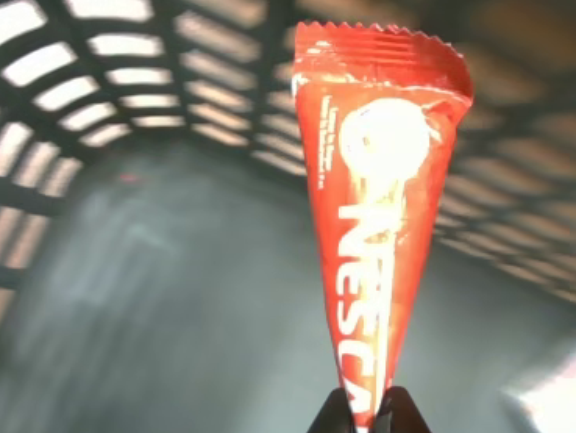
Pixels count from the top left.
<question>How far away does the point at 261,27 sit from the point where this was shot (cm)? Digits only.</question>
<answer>14.7</answer>
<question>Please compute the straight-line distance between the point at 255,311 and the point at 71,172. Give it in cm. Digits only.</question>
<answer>10.9</answer>
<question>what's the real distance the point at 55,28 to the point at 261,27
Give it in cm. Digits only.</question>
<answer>6.4</answer>
